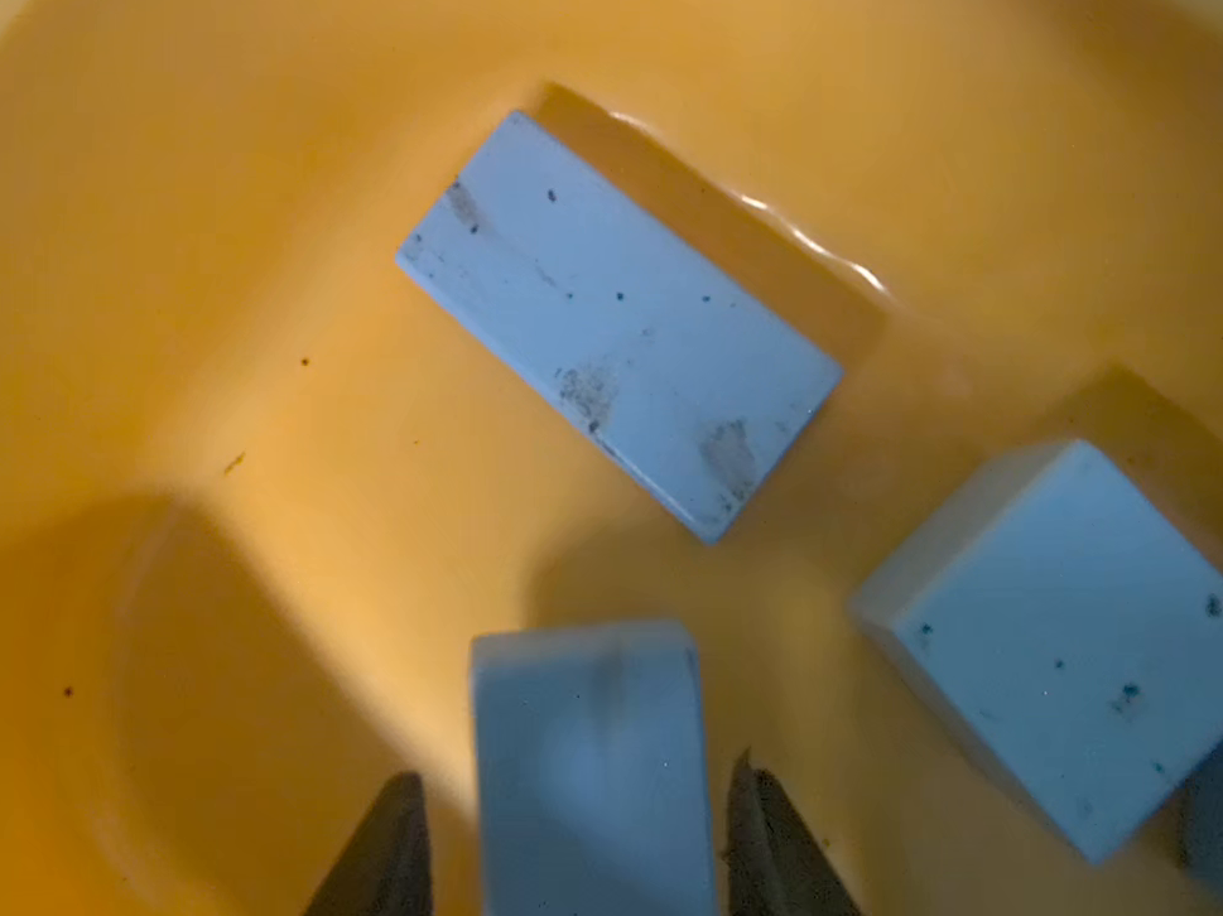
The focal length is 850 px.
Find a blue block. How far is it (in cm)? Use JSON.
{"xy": [660, 357], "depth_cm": 11.4}
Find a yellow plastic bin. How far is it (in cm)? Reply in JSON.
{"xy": [63, 536], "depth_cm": 13.2}
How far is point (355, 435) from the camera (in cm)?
13.2
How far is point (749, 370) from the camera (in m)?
0.112
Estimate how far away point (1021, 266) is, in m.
0.114
